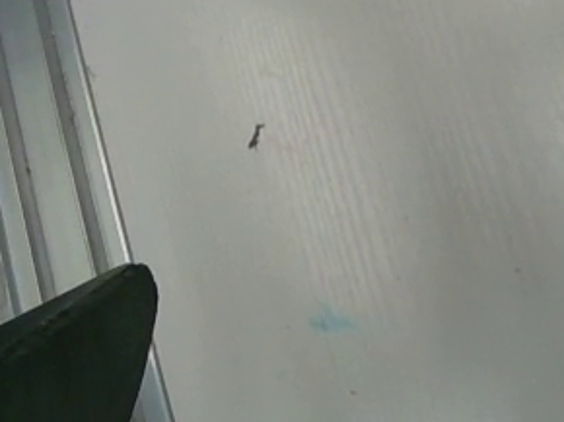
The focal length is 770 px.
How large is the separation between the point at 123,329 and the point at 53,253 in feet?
0.789

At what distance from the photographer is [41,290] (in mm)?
367

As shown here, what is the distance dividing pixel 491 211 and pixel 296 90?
3.93 inches

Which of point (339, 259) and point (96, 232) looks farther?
point (96, 232)

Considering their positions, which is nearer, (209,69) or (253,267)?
(253,267)

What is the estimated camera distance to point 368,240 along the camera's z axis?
31.1cm

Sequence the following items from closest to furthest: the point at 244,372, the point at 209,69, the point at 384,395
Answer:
the point at 384,395
the point at 244,372
the point at 209,69

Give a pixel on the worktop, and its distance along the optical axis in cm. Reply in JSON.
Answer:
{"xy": [553, 96], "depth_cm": 29.0}

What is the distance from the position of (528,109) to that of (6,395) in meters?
0.240

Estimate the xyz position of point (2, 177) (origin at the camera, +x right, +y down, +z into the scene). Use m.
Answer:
(-0.130, -0.016, 0.386)

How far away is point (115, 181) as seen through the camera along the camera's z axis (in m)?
0.362

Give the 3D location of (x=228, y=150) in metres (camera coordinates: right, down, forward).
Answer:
(-0.022, -0.026, 0.342)

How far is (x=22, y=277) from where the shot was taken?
0.372 metres

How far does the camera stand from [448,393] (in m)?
0.289

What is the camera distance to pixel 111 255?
0.356m

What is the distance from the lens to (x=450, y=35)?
0.310 metres

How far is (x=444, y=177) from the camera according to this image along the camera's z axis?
30.2 centimetres

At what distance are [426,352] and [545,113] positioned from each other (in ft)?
0.342
